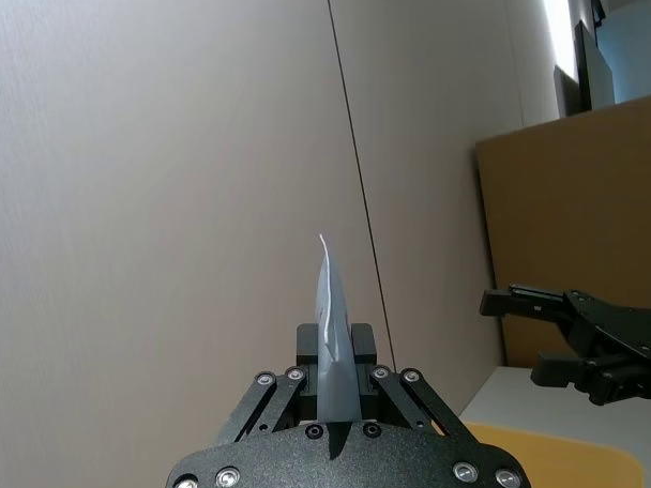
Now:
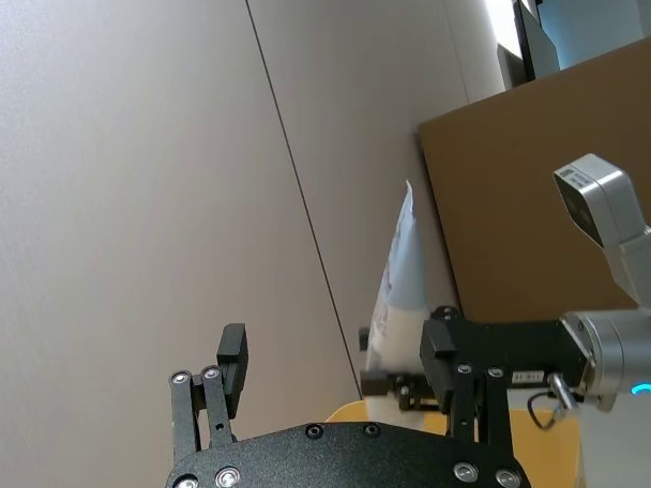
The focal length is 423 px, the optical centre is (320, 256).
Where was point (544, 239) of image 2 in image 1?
[597, 269]
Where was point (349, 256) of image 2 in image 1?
[402, 267]
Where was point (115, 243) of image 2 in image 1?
[198, 234]
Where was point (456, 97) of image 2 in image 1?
[512, 118]
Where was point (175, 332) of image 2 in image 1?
[242, 326]
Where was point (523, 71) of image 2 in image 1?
[577, 95]
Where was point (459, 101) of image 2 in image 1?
[515, 121]
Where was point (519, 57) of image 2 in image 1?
[575, 80]
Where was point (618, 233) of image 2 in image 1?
moved
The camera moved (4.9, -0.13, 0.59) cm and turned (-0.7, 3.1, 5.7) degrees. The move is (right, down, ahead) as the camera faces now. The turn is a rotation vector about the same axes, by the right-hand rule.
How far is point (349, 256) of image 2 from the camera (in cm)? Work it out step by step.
Same point in image 1: (402, 267)
Lens distortion: small
Corrected for the turn = (402, 267) rotated by (0.7, -3.1, -5.7) degrees = (379, 255)
Parallax in x = 379 - 349 = 30 px
Pixels from centre = 379 - 320 = 59 px
Depth = (focal length * move right - pixels from centre * move ahead) / parallax = (423 * 4.9 - 59 * 0.59) / 30 = (2072.7 - 34.81) / 30 = 2037.89 / 30 = 67.9 cm
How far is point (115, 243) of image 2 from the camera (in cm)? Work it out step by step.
Same point in image 1: (198, 234)
Lens distortion: small
Corrected for the turn = (198, 234) rotated by (0.7, -3.1, -5.7) degrees = (171, 242)
Parallax in x = 171 - 115 = 56 px
Pixels from centre = 171 - 320 = -149 px
Depth = (focal length * move right - pixels from centre * move ahead) / parallax = (423 * 4.9 - (-149) * 0.59) / 56 = (2072.7 - (-87.91)) / 56 = 2160.61 / 56 = 38.6 cm
